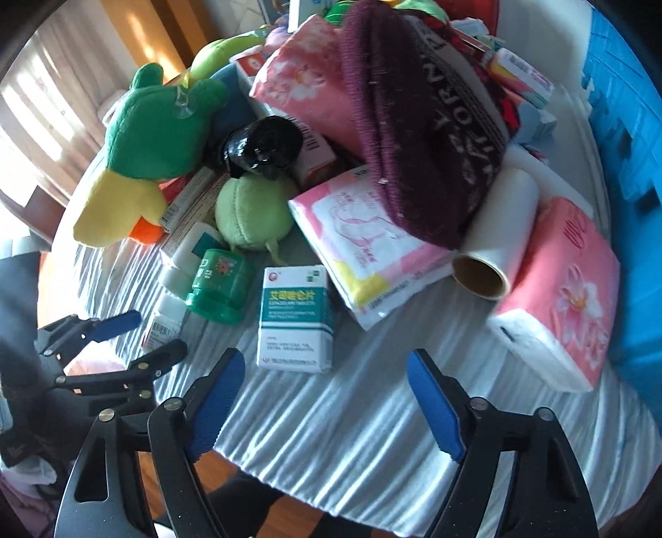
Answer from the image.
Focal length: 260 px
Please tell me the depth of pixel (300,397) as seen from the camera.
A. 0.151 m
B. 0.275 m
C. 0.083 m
A
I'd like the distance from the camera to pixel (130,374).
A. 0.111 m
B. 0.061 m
A
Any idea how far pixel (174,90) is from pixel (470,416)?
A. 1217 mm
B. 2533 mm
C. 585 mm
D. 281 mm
D
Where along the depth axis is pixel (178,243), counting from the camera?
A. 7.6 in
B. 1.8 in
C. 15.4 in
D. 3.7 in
A
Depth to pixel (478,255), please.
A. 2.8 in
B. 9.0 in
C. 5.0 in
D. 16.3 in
C
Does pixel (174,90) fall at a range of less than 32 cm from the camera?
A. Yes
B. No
A
